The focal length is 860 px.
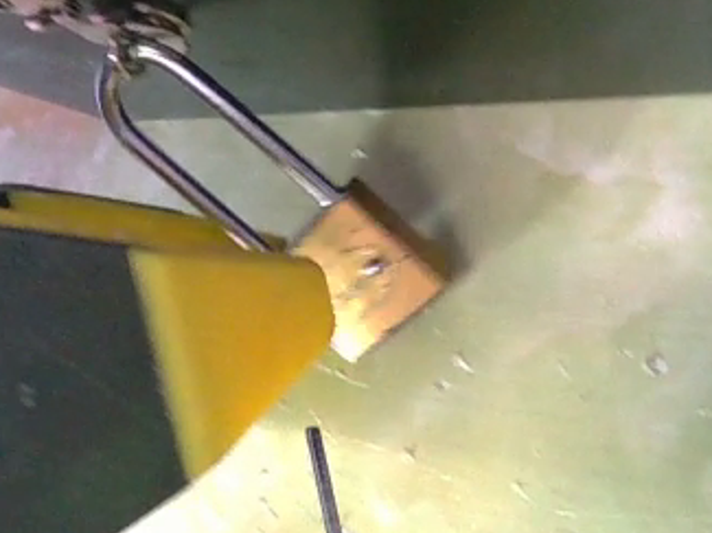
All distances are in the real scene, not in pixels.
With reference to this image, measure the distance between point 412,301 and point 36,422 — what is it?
2.82 inches

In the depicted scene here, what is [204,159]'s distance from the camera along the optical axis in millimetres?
231

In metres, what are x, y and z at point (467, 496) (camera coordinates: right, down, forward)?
(0.020, 0.041, 0.154)

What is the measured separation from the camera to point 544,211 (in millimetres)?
153

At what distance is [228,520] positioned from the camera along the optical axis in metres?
0.199

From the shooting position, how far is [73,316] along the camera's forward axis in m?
0.113

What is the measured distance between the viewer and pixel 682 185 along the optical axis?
13.5 cm

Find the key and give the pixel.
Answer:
(325, 492)

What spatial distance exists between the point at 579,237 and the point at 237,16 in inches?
2.67

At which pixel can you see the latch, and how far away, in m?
(79,12), 0.142 m

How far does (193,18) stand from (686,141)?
8.2cm

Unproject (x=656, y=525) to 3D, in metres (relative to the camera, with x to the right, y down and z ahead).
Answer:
(0.045, 0.039, 0.129)

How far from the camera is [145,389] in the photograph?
0.117m

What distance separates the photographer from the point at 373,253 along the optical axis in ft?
0.521

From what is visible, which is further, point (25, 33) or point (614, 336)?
point (25, 33)

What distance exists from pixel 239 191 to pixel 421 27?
10.2cm

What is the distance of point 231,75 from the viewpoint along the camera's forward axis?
0.177m

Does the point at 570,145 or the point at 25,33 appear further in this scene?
the point at 25,33

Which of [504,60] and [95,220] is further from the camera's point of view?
[95,220]
